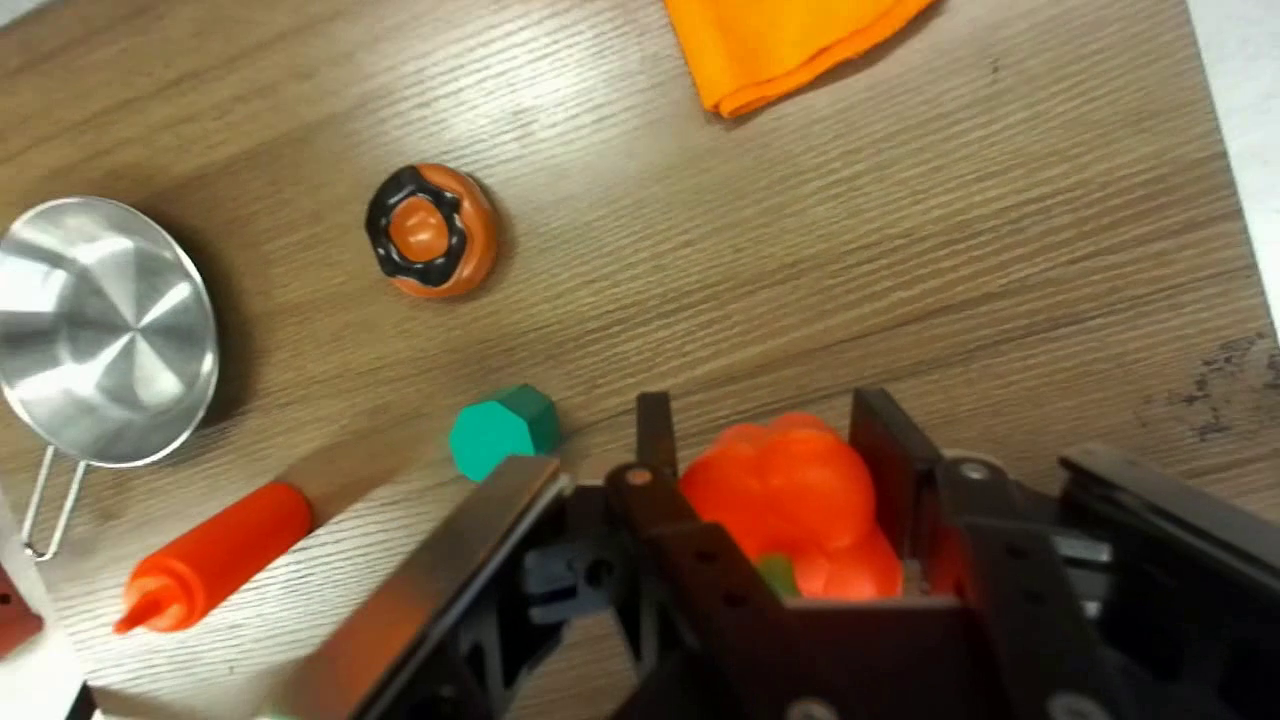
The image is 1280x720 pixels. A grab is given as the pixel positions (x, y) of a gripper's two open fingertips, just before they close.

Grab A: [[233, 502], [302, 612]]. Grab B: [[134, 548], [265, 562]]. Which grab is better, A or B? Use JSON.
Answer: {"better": "B", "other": "misses"}

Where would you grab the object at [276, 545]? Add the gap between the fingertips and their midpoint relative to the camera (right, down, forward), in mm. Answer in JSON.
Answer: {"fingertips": [[167, 517], [237, 625]], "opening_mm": 57, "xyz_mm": [-195, 93, 326]}

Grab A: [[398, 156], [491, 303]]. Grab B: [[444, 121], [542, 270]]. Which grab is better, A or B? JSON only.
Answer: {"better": "A", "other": "slips"}

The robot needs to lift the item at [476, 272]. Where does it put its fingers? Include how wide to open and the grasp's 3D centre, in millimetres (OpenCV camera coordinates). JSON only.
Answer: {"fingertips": [[439, 141], [448, 317]], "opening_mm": 80, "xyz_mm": [-92, -61, 341]}

